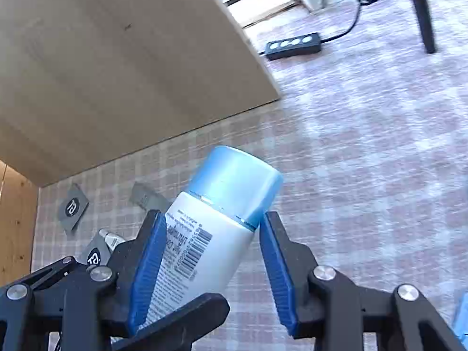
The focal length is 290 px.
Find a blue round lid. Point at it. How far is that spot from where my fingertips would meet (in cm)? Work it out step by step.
Where the fingertips would meet: pixel (215, 222), depth ≈ 12.9 cm
Blue round lid: pixel (238, 184), depth ≈ 12.2 cm
Ahead = object depth − fingertip depth = 12.2 − 12.9 = -0.7 cm
Right of the fingertips ≈ 1.0 cm
Down from the fingertips ≈ -1.8 cm
Straight-line distance = √(ahead² + right² + down²) = √((-0.7)² + 1.0² + (-1.8)²) = 2.2 cm
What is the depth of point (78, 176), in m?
0.471
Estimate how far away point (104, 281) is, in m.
0.072
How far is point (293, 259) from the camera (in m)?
0.086
